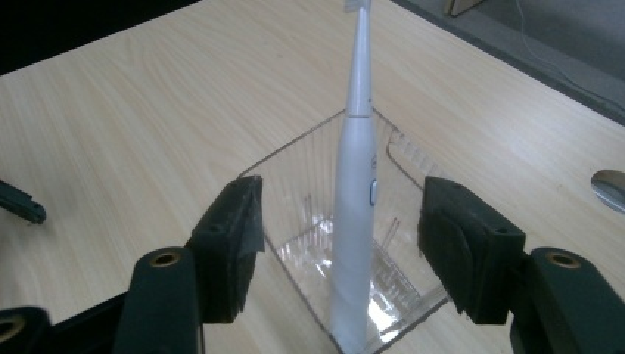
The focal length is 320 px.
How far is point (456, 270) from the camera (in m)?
0.079
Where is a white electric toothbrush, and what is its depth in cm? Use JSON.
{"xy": [354, 221], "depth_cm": 17.9}
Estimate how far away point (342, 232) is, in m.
0.182
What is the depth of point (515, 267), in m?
0.069
